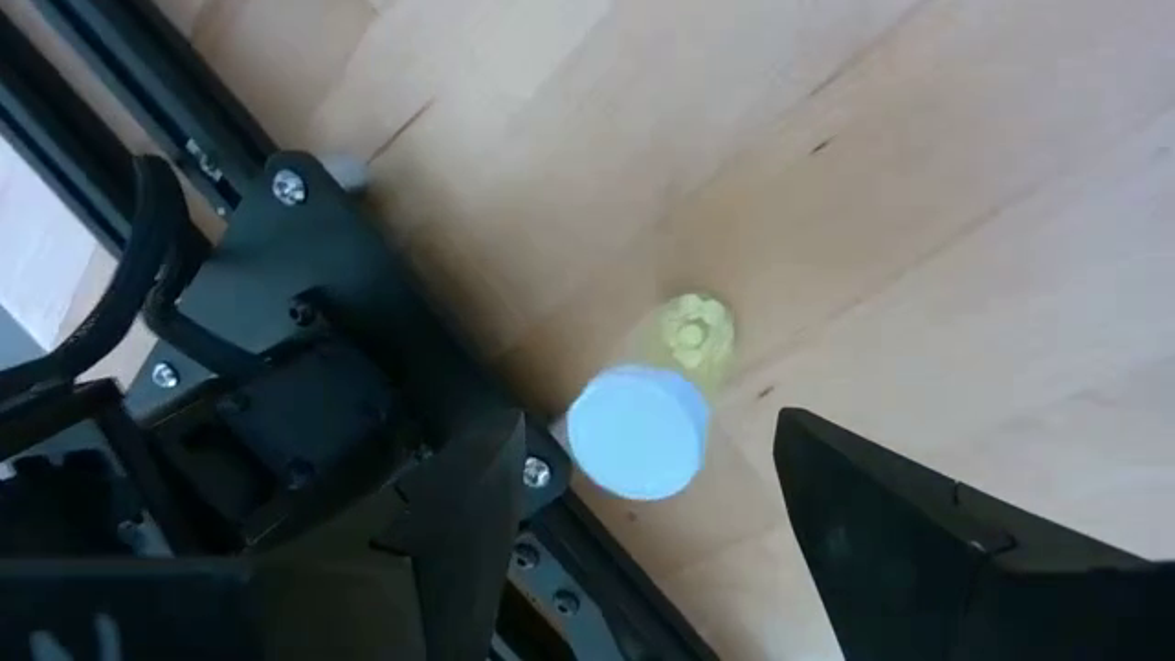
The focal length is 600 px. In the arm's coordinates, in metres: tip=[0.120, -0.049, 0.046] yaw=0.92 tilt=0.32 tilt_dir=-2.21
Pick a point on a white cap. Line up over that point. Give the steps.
White cap: pixel (637, 415)
Going straight down, the gripper lands at: (650, 434)
Gap right in the picture ≈ -0.002 m
Gap up in the picture ≈ 0.005 m
Picture right, in the arm's axes = (cos(yaw), sin(yaw)) = (cos(0.92), sin(0.92)) = (0.606, 0.796)
Picture up, in the arm's axes = (-sin(yaw), cos(yaw)) = (-0.796, 0.606)
Move = gap right × picture right + gap up × picture up = -0.002 × (0.606, 0.796) + 0.005 × (-0.796, 0.606) = (-0.005, 0.001) m
Goal = tip + move = (0.120, -0.049) + (-0.005, 0.001) = (0.115, -0.048) m
Distance to move = √((-0.005)² + 0.001²) = 0.005 m
Lined up before moving (within 0.02 m)? 0.005 < 0.02, so yes
